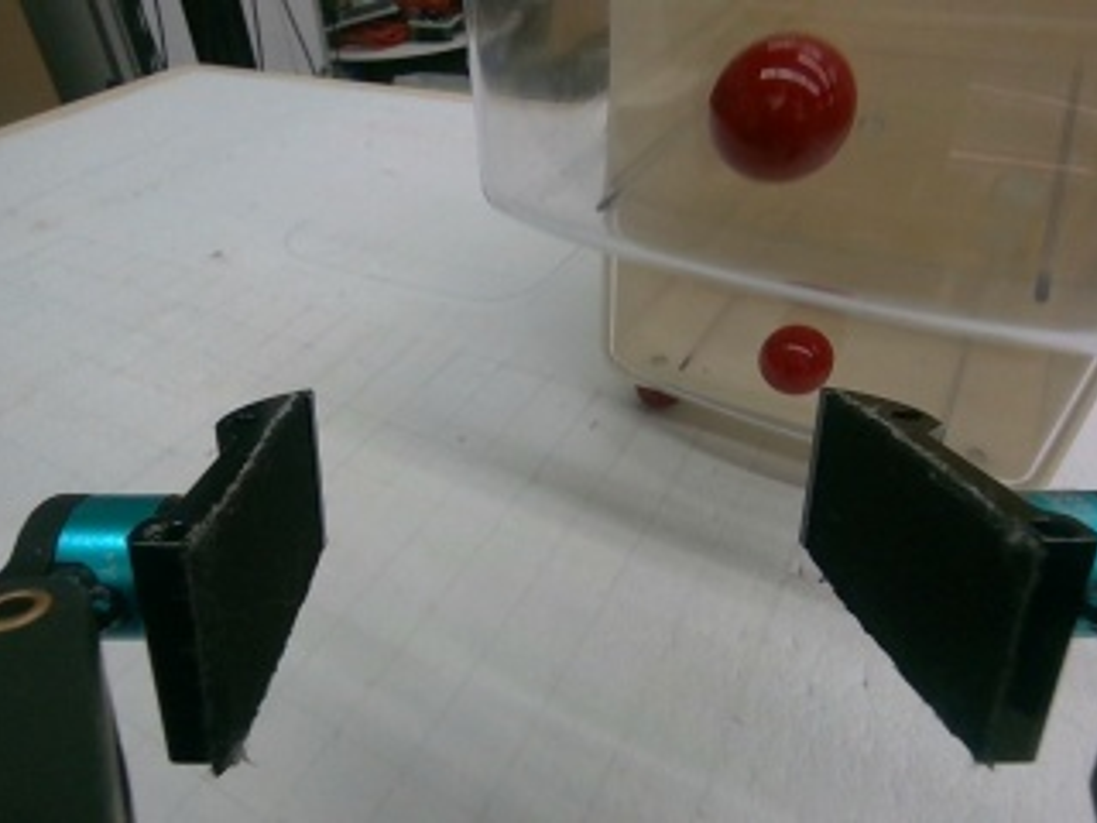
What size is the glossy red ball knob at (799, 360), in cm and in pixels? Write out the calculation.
True span ~ 1.6 cm
Edges: (759, 360), (831, 360)
Span in the image = 831 - 759 = 72 px
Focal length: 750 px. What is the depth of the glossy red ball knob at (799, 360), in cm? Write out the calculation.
Distance = focal length * true span / span in the image = 750 * 1.6 / 72 = 16.7 cm
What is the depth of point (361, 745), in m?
0.17
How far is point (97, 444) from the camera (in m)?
0.26
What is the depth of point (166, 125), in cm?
54.6
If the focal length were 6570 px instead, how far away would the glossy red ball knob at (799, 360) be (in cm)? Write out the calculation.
Distance = focal length * true span / span in the image = 6570 * 1.6 / 72 = 146.0 cm
